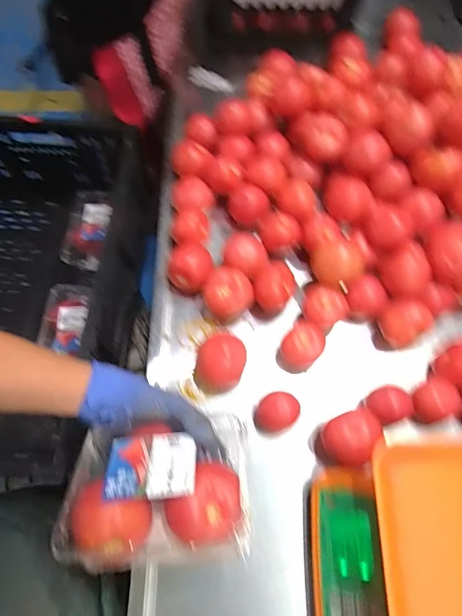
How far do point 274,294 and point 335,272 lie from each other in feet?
0.308

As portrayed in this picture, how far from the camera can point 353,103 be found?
615 millimetres

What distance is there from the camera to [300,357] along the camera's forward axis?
0.551m

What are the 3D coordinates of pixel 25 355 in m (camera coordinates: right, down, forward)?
(-0.199, 0.046, 0.391)

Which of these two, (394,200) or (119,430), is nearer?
(119,430)

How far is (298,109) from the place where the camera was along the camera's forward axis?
0.657 meters

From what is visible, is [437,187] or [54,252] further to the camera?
[54,252]

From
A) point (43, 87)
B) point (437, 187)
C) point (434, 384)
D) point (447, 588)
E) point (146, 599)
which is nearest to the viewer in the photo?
point (447, 588)

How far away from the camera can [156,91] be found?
852 millimetres

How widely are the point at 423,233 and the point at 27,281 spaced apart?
0.736 m

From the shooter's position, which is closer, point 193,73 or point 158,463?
point 158,463

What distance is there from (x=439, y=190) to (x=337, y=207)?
152 millimetres

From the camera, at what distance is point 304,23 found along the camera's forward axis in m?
0.790

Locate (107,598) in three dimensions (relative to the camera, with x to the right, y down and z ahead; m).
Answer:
(-0.138, 0.324, 0.462)

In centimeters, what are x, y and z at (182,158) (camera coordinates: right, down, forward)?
(-7.9, -24.4, 64.8)

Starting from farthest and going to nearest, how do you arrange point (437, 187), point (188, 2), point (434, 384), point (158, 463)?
point (188, 2), point (437, 187), point (434, 384), point (158, 463)

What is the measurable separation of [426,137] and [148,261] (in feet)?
1.529

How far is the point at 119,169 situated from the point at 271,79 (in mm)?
324

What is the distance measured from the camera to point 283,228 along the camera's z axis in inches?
24.16

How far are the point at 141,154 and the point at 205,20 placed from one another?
0.333 m

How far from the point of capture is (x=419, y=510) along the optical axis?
1.443ft

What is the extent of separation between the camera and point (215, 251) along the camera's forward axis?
0.694 meters

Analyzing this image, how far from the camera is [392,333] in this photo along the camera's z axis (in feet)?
1.843
